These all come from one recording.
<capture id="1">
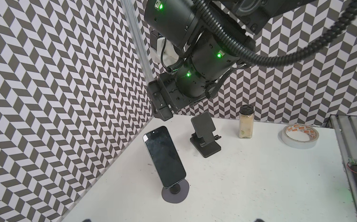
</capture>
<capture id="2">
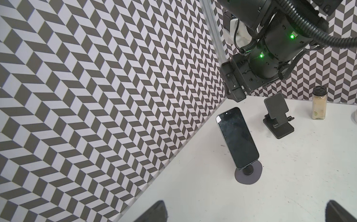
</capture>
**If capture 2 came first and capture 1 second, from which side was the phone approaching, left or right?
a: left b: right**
b

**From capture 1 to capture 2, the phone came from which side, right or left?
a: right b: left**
b

